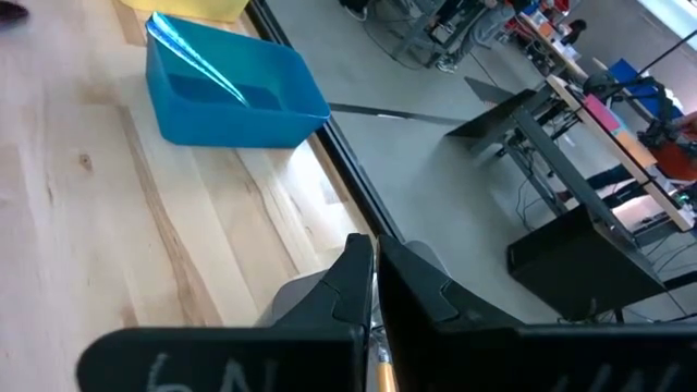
> I need the depth offset of the spot at 534,24 relative to the spot at 88,301, please. I need it in metres.
~4.57 m
> Need the closer of the spot at 452,163 and the spot at 504,296 to the camera.
the spot at 504,296
> Can you tell how far the spot at 576,20 is from the camera? I need it in metres.
~4.92 m
